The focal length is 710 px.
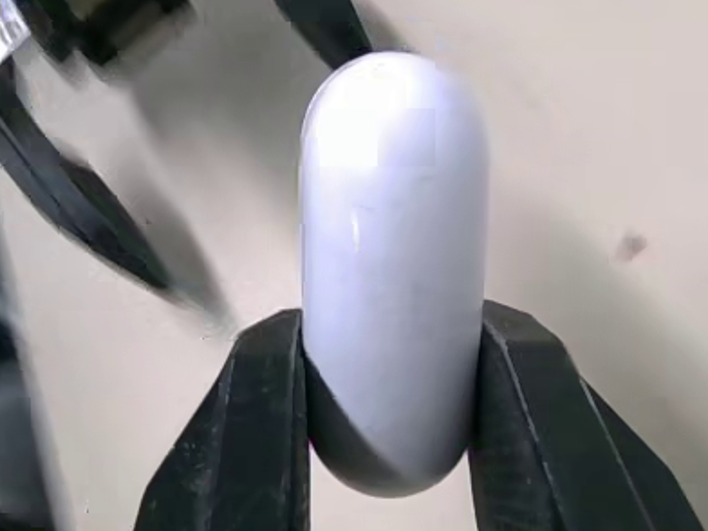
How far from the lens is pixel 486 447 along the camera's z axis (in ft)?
0.260

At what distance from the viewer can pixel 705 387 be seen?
15.0cm

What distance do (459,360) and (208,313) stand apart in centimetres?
13.5

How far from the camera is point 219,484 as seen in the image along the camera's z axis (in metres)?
0.063

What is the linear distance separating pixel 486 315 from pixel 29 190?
0.137 metres

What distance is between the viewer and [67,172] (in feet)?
0.577

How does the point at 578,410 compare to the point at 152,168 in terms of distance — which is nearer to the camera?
the point at 578,410

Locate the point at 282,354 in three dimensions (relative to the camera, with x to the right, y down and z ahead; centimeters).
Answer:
(-0.8, 1.0, 7.7)

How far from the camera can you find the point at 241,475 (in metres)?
0.063

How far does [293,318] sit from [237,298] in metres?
0.115

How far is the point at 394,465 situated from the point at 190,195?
0.160 meters

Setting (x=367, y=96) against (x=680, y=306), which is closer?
(x=367, y=96)

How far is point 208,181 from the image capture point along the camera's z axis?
22.0 cm

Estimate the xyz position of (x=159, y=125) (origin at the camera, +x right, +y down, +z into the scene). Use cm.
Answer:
(-6.6, -4.7, 23.6)

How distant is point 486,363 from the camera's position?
81 mm

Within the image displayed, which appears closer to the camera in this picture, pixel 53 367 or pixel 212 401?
pixel 212 401

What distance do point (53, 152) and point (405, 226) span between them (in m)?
0.135

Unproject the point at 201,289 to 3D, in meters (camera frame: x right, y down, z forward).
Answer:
(-0.045, 0.007, 0.206)

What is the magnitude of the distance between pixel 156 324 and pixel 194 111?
73 mm

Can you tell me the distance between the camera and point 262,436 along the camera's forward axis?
67 mm

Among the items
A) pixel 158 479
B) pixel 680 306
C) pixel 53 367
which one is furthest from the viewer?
pixel 53 367

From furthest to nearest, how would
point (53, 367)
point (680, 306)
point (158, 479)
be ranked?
point (53, 367) > point (680, 306) > point (158, 479)

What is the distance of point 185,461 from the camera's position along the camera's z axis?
0.065 m
